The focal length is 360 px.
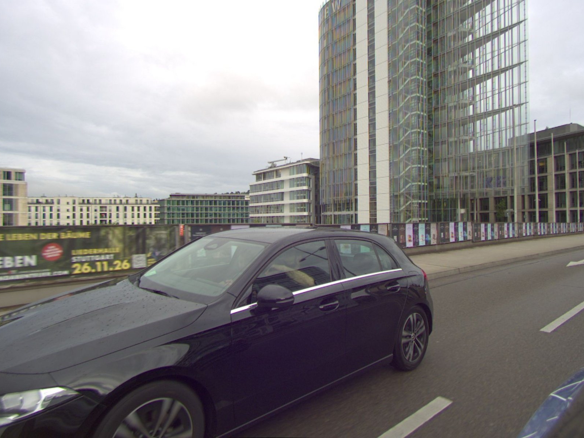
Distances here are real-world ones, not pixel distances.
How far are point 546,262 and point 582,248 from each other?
30.8 ft

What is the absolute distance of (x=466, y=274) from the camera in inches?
400

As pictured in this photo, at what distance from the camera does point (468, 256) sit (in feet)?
44.6

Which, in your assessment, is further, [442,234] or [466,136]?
[466,136]

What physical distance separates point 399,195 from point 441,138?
576 inches

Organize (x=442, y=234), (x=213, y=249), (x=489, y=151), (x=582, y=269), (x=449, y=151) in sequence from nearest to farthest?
1. (x=213, y=249)
2. (x=582, y=269)
3. (x=442, y=234)
4. (x=489, y=151)
5. (x=449, y=151)

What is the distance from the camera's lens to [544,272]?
10.7m

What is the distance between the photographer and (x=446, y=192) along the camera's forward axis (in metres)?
80.1

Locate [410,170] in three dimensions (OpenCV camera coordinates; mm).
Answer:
(25615, -10227, 80454)

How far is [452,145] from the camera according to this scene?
78528mm

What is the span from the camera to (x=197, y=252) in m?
3.72

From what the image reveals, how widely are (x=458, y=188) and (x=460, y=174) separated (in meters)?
2.78

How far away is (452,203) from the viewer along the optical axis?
79.5 meters

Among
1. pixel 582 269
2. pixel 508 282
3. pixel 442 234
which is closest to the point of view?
pixel 508 282

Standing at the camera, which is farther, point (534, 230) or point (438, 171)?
point (438, 171)

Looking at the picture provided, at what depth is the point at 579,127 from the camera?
3256 inches

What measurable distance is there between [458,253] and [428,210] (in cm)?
6841

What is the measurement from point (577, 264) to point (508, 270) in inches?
146

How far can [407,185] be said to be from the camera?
79.8 metres

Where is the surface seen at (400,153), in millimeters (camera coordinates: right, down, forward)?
(23583, -13820, 80902)

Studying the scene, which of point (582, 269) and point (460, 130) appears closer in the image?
point (582, 269)

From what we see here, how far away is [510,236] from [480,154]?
62.1 metres

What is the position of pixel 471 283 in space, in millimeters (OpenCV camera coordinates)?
(4151, 1443, 8729)
